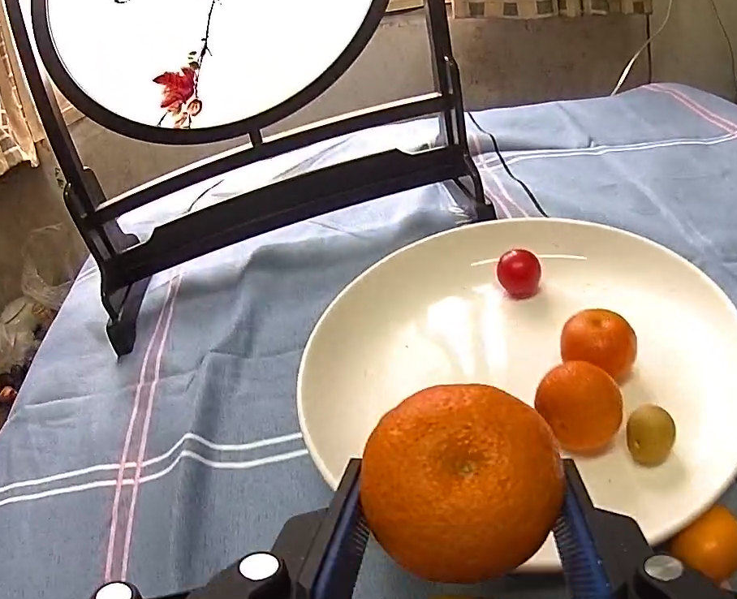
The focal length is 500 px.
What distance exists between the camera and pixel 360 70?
102.4 centimetres

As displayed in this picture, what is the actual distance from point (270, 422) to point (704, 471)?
0.800 feet

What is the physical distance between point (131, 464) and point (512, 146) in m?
0.490

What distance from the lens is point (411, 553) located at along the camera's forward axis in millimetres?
88

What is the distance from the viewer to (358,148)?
601 mm

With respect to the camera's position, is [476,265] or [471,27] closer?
[476,265]

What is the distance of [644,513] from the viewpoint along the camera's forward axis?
0.179 m

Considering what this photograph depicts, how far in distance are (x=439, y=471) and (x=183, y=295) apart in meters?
0.394

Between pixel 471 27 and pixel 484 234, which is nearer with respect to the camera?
pixel 484 234

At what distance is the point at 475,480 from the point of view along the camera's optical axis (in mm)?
88

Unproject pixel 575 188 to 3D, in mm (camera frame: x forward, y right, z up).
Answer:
(441, 194, 110)

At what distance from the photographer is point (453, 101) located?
40.1 centimetres

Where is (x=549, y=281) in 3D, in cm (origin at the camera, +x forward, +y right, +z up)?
(32.7, 12.3, 1.4)

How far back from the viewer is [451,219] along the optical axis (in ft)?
1.450

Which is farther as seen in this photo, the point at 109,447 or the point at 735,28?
the point at 735,28

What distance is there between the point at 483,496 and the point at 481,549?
1.0 centimetres

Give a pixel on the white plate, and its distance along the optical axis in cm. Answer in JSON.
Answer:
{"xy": [386, 336], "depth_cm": 31.8}

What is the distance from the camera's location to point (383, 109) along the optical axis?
40.7 centimetres
